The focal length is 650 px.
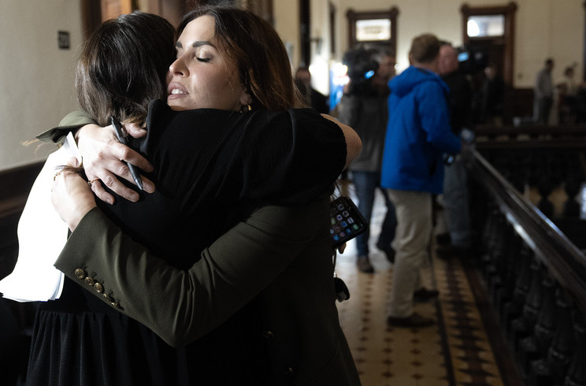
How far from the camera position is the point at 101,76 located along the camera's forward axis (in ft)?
3.97

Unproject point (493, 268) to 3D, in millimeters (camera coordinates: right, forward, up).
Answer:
(1431, 4633, -537)

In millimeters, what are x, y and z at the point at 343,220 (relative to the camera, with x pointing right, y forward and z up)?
(129, 1647, -69)

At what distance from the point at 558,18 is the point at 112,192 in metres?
18.6

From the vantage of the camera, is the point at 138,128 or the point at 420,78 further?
the point at 420,78

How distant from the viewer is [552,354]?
292 centimetres

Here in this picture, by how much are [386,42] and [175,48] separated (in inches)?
695

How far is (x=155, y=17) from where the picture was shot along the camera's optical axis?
130 centimetres

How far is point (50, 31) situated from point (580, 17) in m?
17.2

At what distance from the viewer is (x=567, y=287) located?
2464mm

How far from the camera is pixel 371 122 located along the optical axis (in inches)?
203

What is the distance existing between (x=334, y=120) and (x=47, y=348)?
0.69 meters

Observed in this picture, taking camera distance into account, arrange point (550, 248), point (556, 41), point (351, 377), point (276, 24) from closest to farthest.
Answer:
point (351, 377) → point (550, 248) → point (276, 24) → point (556, 41)

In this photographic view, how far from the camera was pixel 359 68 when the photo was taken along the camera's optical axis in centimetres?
496

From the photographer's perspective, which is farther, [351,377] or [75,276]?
[351,377]

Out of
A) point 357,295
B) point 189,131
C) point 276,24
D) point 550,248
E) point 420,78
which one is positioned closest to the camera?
point 189,131

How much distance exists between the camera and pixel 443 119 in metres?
3.78

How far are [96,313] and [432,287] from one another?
13.4 feet

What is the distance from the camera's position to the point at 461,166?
218 inches

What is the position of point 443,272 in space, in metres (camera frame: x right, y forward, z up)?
(1.24, 5.36, -0.65)

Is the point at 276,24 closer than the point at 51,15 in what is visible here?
No

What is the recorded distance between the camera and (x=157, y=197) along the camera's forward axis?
1067 mm

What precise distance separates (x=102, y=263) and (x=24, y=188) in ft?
7.04
